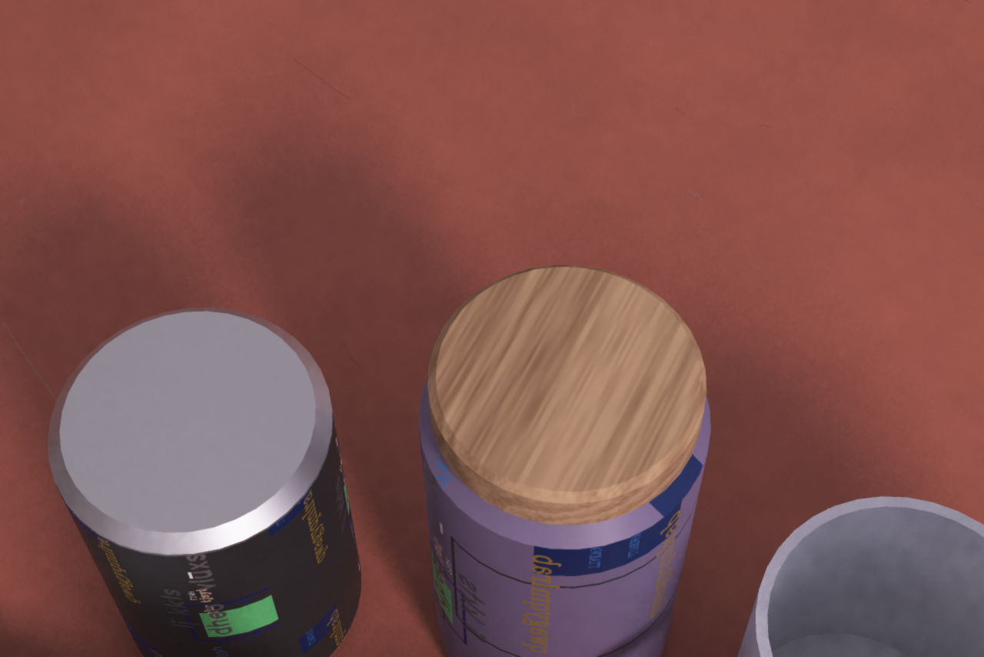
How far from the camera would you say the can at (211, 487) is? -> roughly 40.5 cm
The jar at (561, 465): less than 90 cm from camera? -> yes
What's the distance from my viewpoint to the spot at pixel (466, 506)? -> roughly 38.5 cm
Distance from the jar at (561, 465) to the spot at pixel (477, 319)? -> roughly 4.5 cm
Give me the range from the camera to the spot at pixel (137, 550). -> roughly 40.1 cm
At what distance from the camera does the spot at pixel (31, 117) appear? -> roughly 61.6 cm
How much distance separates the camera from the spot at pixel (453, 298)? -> roughly 56.9 cm
